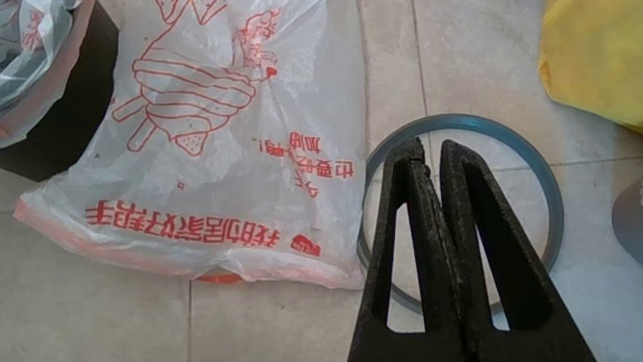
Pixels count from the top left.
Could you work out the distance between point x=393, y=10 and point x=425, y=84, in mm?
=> Looks like 124 mm.
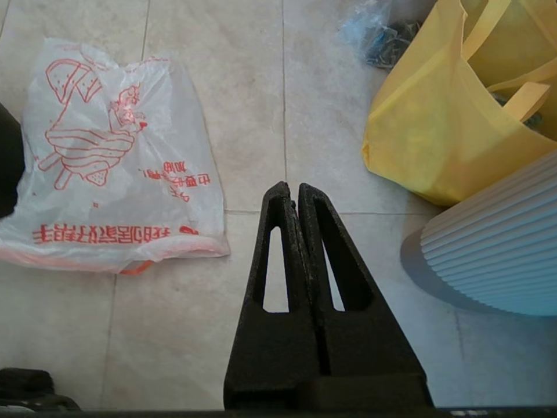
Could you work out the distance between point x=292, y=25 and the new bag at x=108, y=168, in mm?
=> Looks like 533 mm.
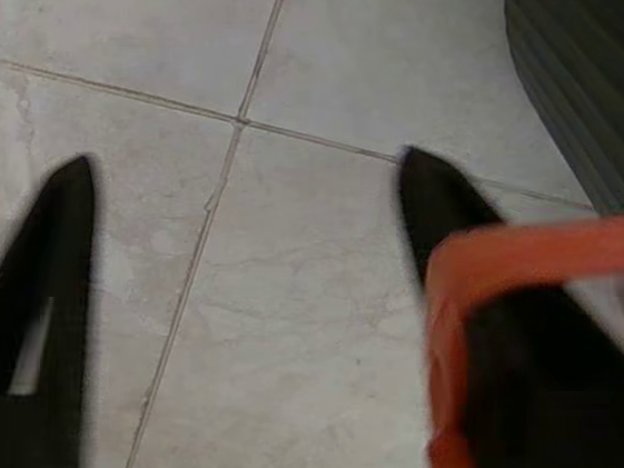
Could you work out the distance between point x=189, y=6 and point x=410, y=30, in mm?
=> Looks like 88 mm.
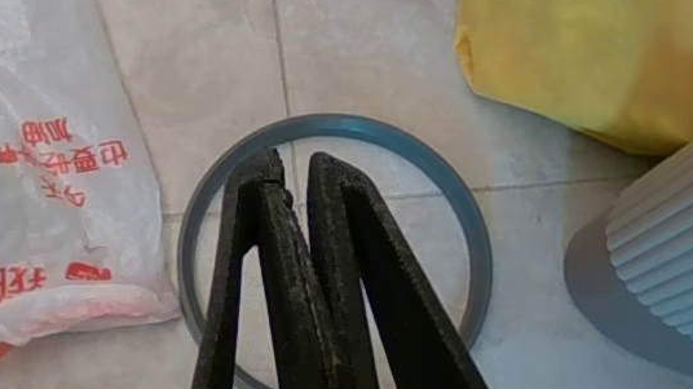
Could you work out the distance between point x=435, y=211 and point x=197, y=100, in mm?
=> Looks like 229 mm.
